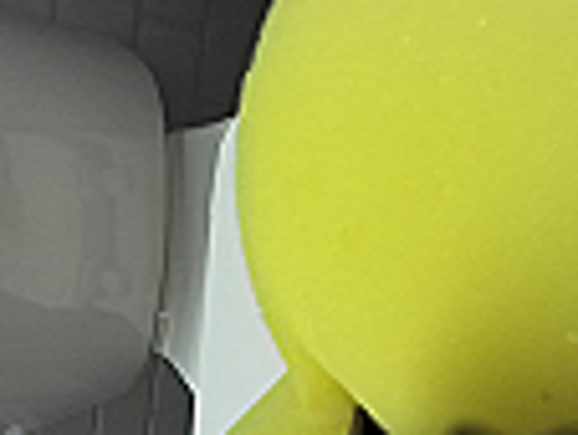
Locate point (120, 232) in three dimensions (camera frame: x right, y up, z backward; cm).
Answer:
(-13.9, -1.3, -38.3)

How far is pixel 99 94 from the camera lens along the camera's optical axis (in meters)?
0.38

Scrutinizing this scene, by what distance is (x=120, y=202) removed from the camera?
0.38 m

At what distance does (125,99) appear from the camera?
387 millimetres

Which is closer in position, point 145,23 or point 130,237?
point 130,237

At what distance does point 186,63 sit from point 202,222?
25.1 cm

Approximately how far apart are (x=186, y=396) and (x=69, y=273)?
1.551ft

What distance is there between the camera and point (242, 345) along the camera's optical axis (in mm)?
274

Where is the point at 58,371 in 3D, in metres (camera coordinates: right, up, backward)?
(-0.193, -0.129, -0.392)

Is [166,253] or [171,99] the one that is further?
[171,99]

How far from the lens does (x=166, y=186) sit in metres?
0.41

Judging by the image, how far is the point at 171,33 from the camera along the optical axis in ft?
1.74

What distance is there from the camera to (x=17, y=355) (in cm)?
36.4

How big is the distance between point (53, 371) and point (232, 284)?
21.7cm

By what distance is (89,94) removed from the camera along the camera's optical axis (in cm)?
37.1

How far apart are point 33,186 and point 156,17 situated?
0.885 feet
